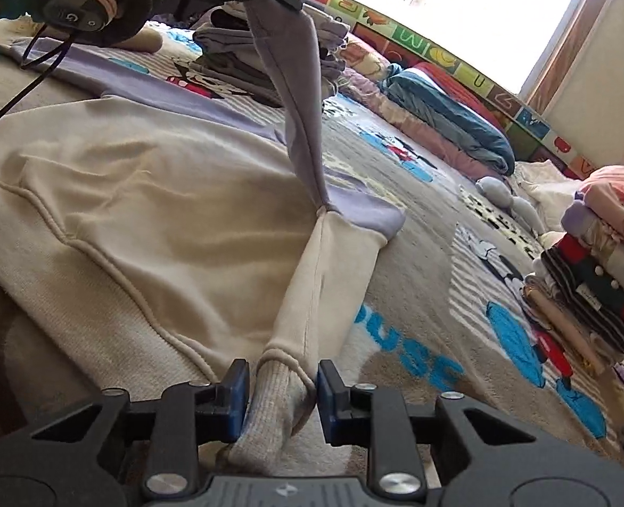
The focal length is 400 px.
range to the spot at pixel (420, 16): 67 inches
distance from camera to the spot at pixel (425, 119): 53 inches
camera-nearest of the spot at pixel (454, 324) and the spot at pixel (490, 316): the spot at pixel (454, 324)
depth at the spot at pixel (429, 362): 10 inches
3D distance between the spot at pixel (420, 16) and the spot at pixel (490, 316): 73 inches
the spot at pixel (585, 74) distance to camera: 57 inches
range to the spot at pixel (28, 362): 6 inches
